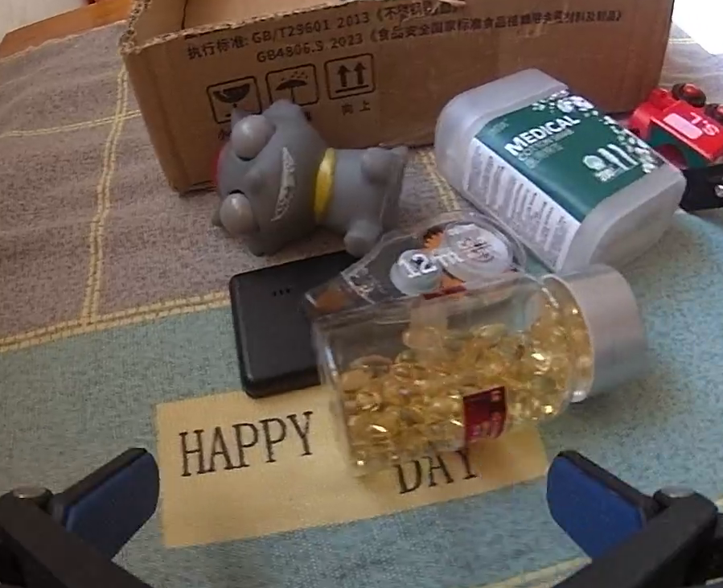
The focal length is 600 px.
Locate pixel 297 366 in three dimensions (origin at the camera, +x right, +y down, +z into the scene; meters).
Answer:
(-0.021, 0.024, 0.195)

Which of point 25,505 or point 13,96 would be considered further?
point 13,96

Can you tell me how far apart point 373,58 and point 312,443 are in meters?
0.15

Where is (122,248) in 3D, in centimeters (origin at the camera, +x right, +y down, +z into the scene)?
(-10.4, -2.1, 24.7)

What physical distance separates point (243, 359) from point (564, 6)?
0.652ft

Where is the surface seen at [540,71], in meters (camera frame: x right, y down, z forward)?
(0.079, -0.097, 0.242)

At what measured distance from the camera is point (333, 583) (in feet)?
0.51

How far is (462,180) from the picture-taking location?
23.4 cm

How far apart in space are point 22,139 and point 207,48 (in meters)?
0.17

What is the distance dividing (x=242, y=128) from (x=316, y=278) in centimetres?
6.1

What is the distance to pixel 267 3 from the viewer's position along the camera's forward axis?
1.233 ft

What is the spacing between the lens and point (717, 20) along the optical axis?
0.72 metres

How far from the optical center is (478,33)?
0.769 ft

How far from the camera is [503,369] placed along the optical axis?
0.512ft

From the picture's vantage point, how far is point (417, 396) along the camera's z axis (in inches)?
6.10

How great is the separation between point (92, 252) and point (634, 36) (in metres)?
0.27

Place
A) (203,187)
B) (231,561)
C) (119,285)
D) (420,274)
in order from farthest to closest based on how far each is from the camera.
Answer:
1. (203,187)
2. (119,285)
3. (420,274)
4. (231,561)

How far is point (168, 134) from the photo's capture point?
23.6 centimetres

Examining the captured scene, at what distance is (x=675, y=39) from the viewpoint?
0.36 meters

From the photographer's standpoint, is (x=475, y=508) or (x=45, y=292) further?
(x=45, y=292)

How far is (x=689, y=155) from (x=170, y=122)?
0.744ft

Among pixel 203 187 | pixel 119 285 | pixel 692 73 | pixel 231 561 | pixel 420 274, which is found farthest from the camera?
pixel 692 73
